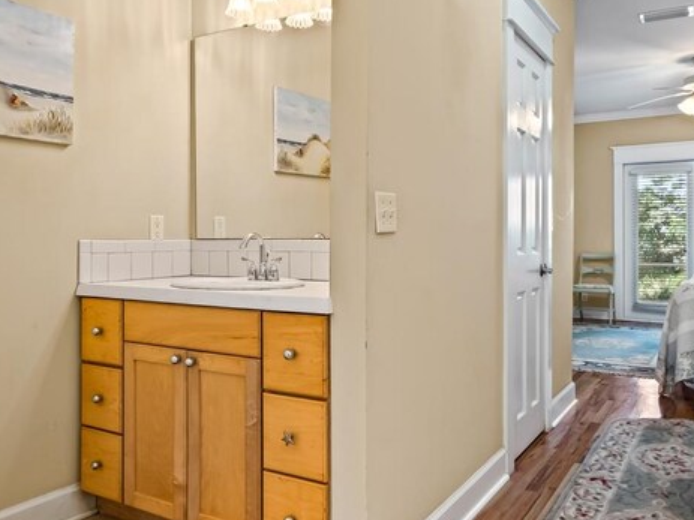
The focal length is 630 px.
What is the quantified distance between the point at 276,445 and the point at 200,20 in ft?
6.28

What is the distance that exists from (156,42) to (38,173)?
2.63 ft

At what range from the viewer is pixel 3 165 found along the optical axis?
2107 millimetres

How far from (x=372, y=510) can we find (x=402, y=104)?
1162 mm

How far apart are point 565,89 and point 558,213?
79 cm

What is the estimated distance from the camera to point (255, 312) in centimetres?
190

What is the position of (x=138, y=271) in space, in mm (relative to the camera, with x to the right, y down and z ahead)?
(-842, 47, 2584)

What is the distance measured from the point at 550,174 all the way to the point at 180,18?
80.3 inches

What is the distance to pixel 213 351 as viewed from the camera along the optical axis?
2.00 metres

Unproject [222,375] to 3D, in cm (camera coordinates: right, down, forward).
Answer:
(-38, 35, 198)

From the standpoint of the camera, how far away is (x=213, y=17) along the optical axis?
9.07 feet

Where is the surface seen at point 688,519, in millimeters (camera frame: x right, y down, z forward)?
(1233, 933, 2317)

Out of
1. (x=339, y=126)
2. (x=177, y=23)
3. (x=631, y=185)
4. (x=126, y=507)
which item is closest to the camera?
(x=339, y=126)

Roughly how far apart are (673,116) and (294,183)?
6.53 metres

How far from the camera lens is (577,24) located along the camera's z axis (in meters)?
4.75

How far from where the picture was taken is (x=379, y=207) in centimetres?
177

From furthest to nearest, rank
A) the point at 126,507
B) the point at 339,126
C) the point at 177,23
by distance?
the point at 177,23 → the point at 126,507 → the point at 339,126

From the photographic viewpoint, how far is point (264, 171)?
2.66m

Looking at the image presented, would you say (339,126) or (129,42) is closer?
(339,126)

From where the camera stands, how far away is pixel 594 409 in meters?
3.82

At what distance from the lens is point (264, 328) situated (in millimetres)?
1879

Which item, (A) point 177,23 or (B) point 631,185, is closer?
(A) point 177,23

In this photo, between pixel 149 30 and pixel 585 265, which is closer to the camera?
pixel 149 30
